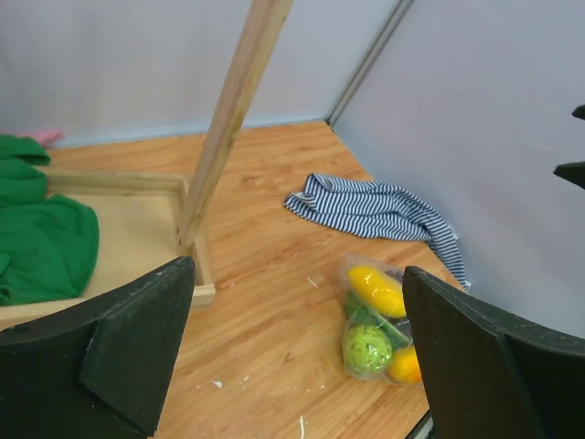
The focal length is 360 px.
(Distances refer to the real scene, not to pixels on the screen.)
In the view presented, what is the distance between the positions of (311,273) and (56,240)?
421mm

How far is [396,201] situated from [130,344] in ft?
2.802

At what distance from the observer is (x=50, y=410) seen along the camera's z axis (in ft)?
0.220

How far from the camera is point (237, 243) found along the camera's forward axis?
25.89 inches

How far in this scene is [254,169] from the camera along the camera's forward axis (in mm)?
798

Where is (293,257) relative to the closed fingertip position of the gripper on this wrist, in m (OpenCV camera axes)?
(-0.008, 0.049, 0.546)

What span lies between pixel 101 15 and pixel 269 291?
49.5 centimetres

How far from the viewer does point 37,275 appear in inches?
17.48

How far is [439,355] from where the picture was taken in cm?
10.7

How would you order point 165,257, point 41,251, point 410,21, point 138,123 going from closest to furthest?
point 41,251 < point 165,257 < point 138,123 < point 410,21

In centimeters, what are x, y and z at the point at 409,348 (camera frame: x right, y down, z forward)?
(19.0, 21.6, 60.8)

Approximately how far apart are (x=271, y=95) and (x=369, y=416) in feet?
2.332

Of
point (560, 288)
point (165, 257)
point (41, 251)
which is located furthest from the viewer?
point (560, 288)

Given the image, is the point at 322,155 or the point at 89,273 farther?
the point at 322,155

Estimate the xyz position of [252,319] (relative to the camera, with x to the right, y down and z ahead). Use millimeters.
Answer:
(-74, 158, 582)

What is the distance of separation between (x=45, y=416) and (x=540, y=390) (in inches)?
3.58

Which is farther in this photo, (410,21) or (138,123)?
(410,21)

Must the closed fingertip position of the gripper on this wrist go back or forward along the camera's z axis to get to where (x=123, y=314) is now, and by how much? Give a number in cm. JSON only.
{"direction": "back", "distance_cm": 6.0}

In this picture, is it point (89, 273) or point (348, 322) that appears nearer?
point (89, 273)

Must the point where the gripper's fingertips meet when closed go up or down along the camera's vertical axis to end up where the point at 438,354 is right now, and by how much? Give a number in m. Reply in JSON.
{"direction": "down", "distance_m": 0.021}

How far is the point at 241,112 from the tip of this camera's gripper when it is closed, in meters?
0.279

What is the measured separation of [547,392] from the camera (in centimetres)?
6.1

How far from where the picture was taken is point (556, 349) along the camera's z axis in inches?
2.42

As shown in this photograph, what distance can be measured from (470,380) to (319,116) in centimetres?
104.3

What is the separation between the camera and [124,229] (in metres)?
0.573

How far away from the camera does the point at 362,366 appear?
55.9 cm

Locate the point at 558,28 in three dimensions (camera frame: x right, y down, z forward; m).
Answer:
(0.492, -0.366, 0.666)
